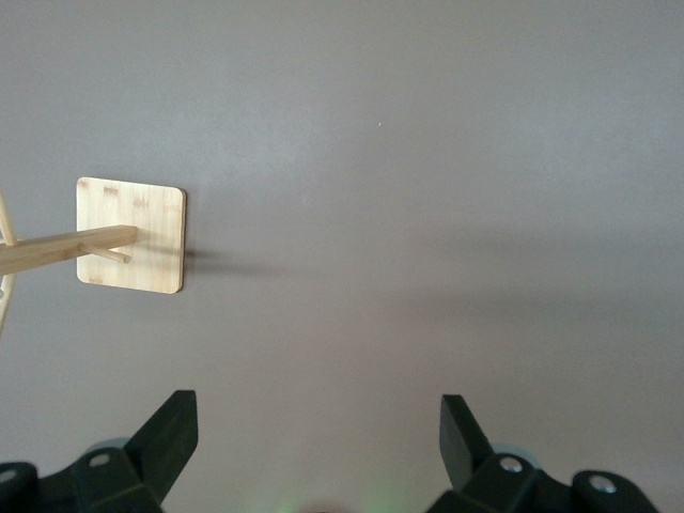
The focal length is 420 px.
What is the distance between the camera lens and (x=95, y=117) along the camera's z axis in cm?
59.2

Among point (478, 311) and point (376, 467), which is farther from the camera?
point (376, 467)

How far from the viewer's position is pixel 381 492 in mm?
670

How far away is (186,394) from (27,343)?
686 millimetres

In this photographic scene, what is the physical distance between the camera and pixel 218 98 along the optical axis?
58.0 centimetres

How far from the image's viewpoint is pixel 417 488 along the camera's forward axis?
665 millimetres

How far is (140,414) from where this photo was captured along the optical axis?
2.193 ft

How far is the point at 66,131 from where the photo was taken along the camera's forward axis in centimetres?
59.8

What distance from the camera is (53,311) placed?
64.6cm

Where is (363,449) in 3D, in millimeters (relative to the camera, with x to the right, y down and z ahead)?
(30, 301, 659)

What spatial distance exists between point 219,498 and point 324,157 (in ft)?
1.910

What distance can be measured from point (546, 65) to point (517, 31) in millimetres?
60

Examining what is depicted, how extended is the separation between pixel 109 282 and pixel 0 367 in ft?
0.821

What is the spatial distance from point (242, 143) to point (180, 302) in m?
0.259

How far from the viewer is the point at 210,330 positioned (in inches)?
25.15

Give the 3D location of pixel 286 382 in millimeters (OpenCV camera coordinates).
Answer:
(-91, 189, 646)

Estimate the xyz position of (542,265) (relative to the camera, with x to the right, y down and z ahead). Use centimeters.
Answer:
(28.5, 0.6, 59.6)

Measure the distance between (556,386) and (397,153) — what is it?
424mm

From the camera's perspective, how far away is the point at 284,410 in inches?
25.77

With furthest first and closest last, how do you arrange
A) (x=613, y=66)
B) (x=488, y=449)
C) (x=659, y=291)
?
(x=659, y=291) → (x=613, y=66) → (x=488, y=449)

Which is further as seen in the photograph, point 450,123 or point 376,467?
point 376,467

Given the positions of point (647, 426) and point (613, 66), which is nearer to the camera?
point (613, 66)

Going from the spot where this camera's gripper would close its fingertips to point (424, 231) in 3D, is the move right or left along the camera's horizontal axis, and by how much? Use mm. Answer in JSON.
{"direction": "right", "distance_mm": 125}

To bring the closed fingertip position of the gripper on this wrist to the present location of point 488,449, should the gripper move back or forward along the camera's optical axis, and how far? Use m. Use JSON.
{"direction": "back", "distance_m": 0.049}

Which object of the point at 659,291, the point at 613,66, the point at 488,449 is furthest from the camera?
the point at 659,291

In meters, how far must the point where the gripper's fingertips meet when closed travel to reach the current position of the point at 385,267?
0.453

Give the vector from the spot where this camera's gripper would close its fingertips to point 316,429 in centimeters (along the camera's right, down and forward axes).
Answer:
(-3.5, 20.5, 49.3)
